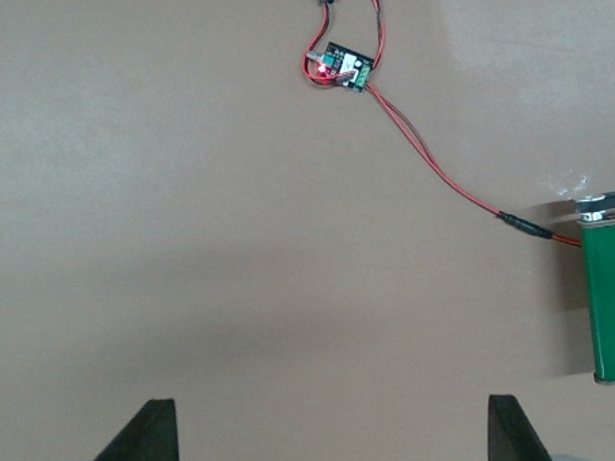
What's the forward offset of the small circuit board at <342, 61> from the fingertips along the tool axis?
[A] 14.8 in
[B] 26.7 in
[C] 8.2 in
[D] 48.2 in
[A] 14.8 in
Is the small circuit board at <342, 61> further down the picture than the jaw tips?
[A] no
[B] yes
[A] no
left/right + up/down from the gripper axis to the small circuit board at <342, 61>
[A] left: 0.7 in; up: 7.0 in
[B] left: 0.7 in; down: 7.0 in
[A] left: 0.7 in; up: 7.0 in
